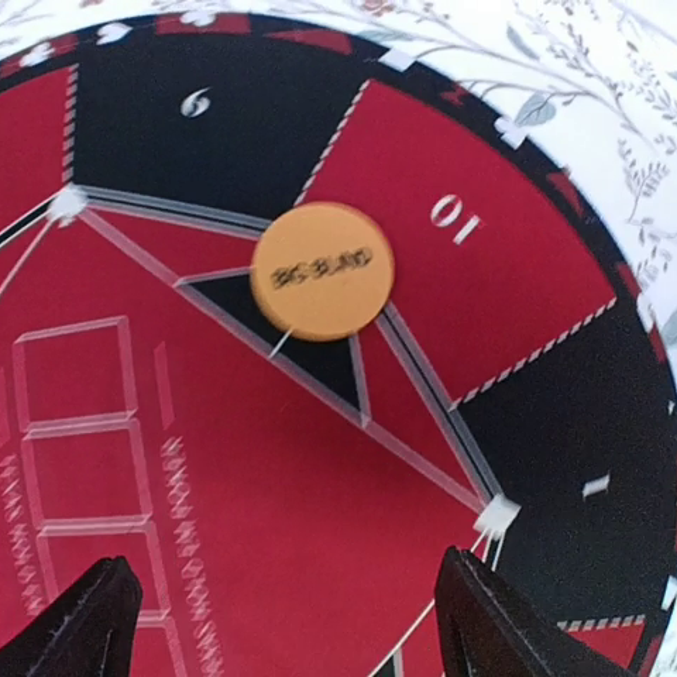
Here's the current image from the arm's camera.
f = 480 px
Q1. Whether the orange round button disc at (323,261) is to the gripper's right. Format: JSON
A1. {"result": true}

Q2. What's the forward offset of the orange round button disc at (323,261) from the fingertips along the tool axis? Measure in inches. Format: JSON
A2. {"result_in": 3.9}

